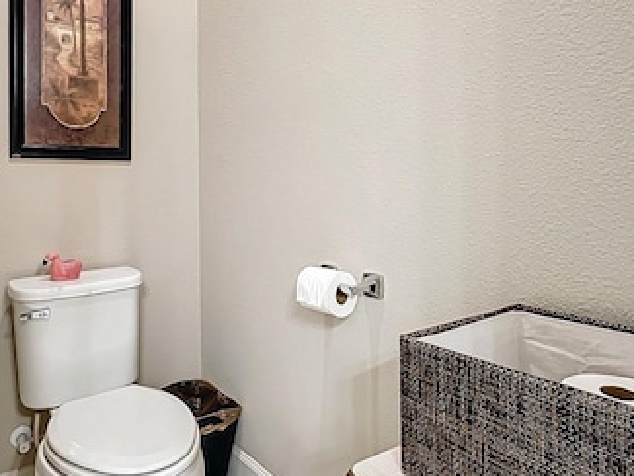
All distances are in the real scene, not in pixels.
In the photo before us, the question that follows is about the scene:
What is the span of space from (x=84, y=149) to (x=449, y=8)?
1.24 meters

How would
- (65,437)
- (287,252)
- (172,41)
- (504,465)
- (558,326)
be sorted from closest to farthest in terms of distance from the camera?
(504,465), (558,326), (65,437), (287,252), (172,41)

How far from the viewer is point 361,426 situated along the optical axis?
4.63 ft

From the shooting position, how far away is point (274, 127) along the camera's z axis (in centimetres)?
162

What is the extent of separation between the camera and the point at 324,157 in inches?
57.0

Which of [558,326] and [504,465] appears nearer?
[504,465]

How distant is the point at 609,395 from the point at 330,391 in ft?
2.69

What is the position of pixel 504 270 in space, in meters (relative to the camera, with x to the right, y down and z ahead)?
(0.35, 0.06, 1.08)

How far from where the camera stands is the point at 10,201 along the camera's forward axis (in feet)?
5.49

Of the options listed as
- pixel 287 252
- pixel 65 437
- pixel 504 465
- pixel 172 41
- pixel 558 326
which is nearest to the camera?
pixel 504 465

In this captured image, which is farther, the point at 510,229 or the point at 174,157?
the point at 174,157

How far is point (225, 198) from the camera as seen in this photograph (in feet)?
6.19

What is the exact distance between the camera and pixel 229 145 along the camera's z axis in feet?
6.02

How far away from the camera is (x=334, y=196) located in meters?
1.43

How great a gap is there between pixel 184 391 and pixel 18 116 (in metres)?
1.07

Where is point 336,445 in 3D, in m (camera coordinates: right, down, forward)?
(0.05, 0.53, 1.50)

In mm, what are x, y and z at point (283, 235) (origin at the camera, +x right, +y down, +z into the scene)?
(-100, -14, 1617)

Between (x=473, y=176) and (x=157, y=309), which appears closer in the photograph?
(x=473, y=176)

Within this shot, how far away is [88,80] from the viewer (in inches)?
68.7

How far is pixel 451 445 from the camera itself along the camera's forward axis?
803mm

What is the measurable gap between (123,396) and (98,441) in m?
0.24

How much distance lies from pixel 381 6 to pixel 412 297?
0.67 metres

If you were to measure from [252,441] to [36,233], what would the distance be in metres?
0.96
